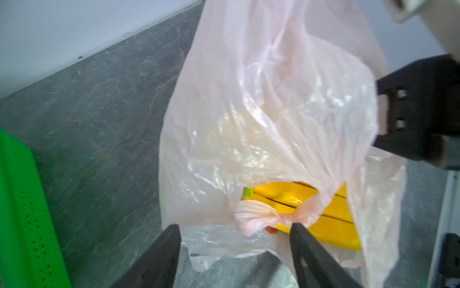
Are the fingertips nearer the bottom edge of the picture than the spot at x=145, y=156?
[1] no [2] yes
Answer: 2
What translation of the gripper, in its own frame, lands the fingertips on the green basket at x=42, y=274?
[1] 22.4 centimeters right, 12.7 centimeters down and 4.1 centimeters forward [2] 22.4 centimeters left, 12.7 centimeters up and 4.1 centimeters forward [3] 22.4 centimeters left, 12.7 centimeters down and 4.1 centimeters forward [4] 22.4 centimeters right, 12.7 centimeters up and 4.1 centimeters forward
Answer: 3
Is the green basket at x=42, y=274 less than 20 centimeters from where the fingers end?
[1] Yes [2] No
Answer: 2
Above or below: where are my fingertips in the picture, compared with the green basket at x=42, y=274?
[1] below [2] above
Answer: 2
